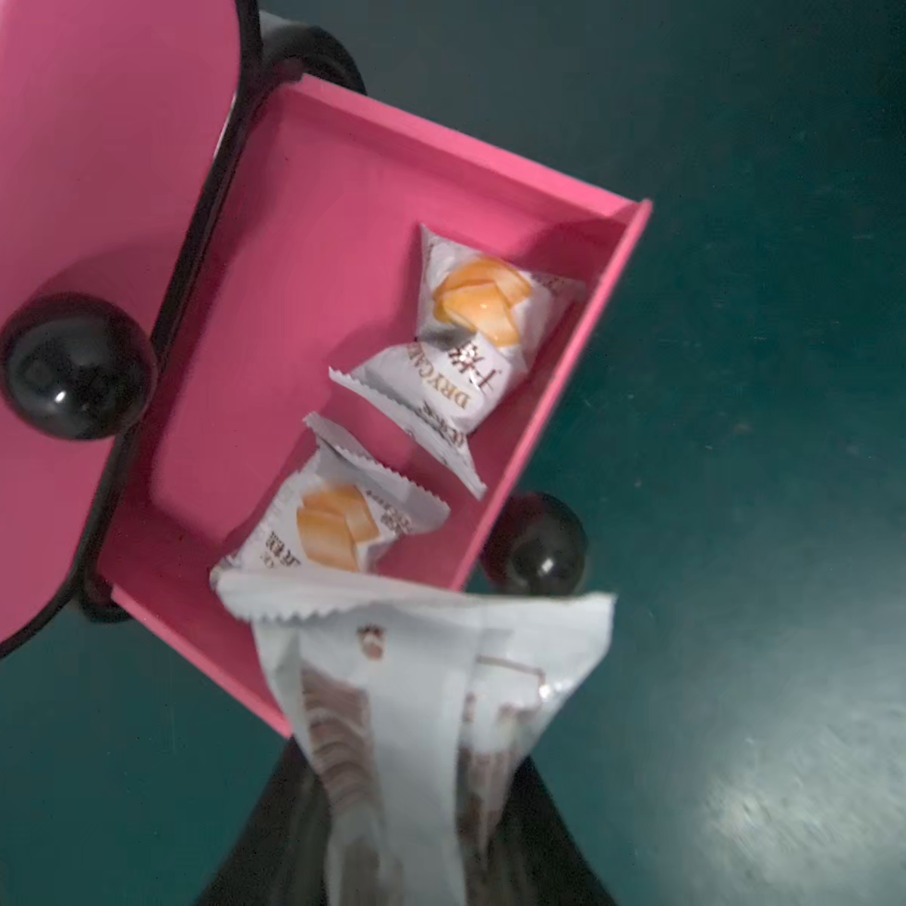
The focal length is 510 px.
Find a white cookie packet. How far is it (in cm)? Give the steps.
Position in the image: (489, 309)
Opposite edges: (408, 432), (495, 257)
Size in pixels = √((495 - 408)² + (432 - 257)²) = 195 px
Physical size ≈ 5.2 cm
Depth = focal length × physical size / size in pixels = 510 × 5.2 / 195 = 13.6 cm
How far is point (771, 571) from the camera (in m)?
0.185
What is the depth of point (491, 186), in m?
0.140
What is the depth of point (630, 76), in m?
0.202
